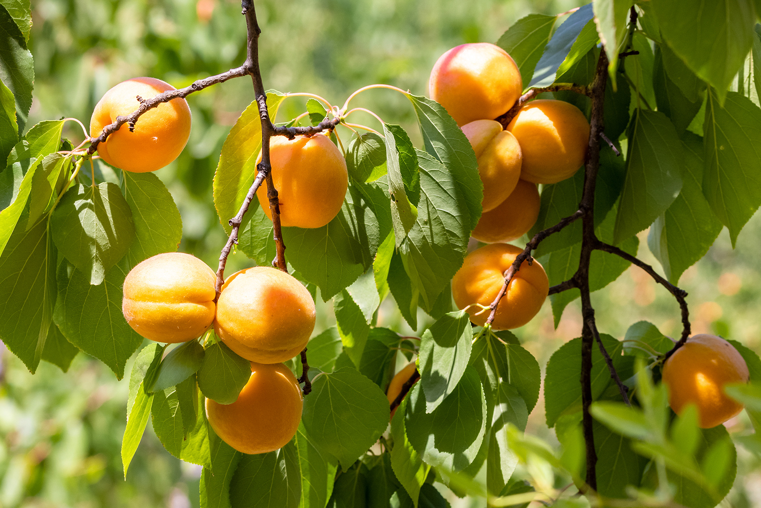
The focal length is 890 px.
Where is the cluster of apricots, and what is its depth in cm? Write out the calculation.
Pixel: (506, 173)
Endpoints: (499, 47), (513, 326)
Size in the image = sqrt((513 - 499)^2 + (326 - 47)^2) = 279 px
Real size ≈ 13.5 cm
Depth = focal length * real size / size in the image = 890 * 13.5 / 279 = 43.1 cm
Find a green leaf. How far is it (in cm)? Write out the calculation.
Pixel: (436, 231)
Endpoints: (429, 308), (442, 165)
Size in the image = sqrt((442 - 429)^2 + (308 - 165)^2) = 144 px
Real size ≈ 6.4 cm
Depth = focal length * real size / size in the image = 890 * 6.4 / 144 = 39.6 cm
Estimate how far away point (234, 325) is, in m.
0.334
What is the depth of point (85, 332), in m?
0.402
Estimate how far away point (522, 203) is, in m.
0.447
